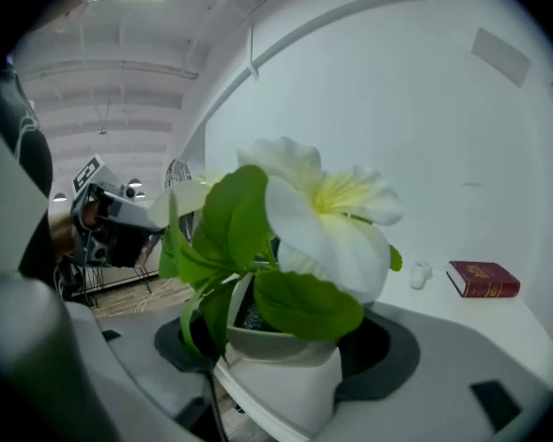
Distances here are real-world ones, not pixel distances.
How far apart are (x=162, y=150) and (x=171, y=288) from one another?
3563 millimetres

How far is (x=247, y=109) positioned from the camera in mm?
907

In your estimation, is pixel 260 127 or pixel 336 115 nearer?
pixel 336 115

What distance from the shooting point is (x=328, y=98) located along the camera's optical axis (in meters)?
0.508

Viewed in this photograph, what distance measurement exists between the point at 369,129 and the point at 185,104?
3.276 metres

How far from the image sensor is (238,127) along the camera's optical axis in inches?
39.37

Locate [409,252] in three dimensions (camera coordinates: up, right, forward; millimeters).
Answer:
(-112, 468, 375)

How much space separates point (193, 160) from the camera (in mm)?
2166

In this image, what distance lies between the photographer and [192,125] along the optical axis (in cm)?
170.4

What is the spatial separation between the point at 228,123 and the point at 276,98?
0.601 meters

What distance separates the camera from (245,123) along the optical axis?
0.939 meters

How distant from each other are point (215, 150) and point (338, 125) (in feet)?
4.121

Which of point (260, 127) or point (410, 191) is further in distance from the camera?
point (260, 127)

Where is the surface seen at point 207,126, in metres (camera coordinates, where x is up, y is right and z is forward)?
(1.164, -0.866, 1.478)

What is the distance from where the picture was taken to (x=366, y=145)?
0.447 meters

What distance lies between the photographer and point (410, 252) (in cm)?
37.3

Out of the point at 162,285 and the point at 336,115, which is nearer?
the point at 336,115

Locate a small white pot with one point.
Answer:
(286,348)
